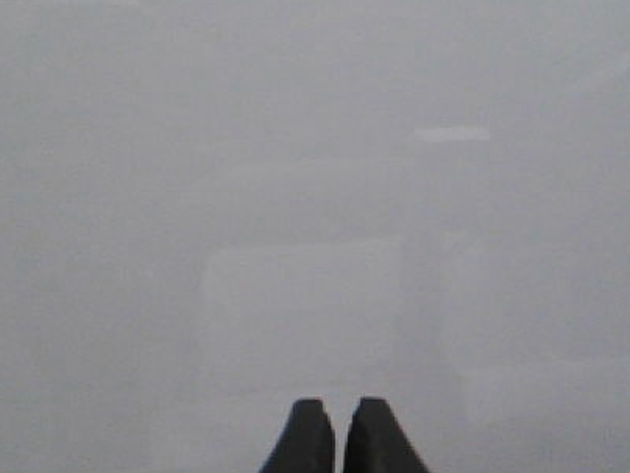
**Question:** How far is the spot at pixel <50, 92> from where the picture was taken?
**Answer:** 235 mm from the camera.

**Question:** How far back from the lens is the board near <309, 127>?
**Answer:** About 255 mm.

**Question:** distance from the board near <309, 127> to the spot at pixel <443, 248>?
**Answer:** roughly 67 mm

**Question:** Need depth of the spot at pixel <462, 451> from the camera.
**Answer:** It's roughly 302 mm from the lens.

